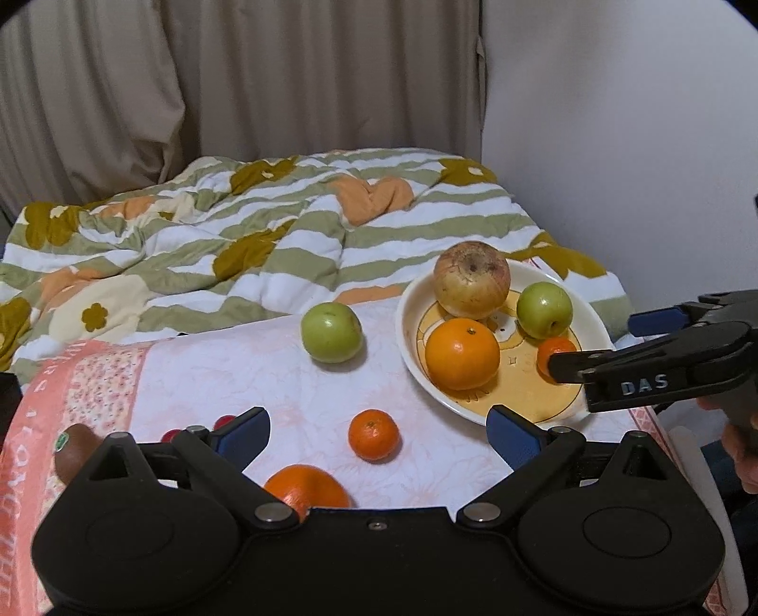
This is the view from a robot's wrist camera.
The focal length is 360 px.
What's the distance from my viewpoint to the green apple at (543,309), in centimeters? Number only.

29.0

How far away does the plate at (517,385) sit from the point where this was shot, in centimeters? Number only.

28.3

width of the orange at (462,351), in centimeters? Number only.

5.8

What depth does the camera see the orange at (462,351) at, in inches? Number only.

10.0

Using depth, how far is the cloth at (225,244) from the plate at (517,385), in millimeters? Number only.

706

